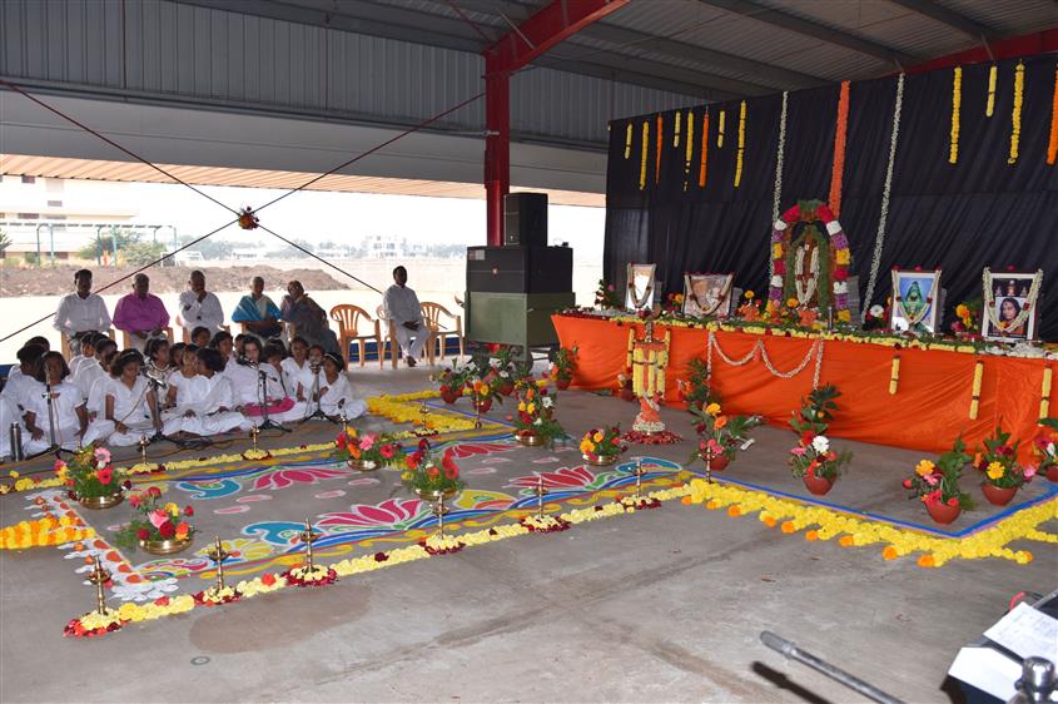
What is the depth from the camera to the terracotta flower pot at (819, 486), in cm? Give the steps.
Opposite edges: (802, 477), (834, 481)
Physical size parallel to the image plane ≈ 23.5 cm
Size in the image = √((834 - 802)² + (481 - 477)²) = 32 px
Focal length ≈ 820 px
Depth = focal length · physical size / size in the image = 820 · 23.5 / 32 = 602.2 cm
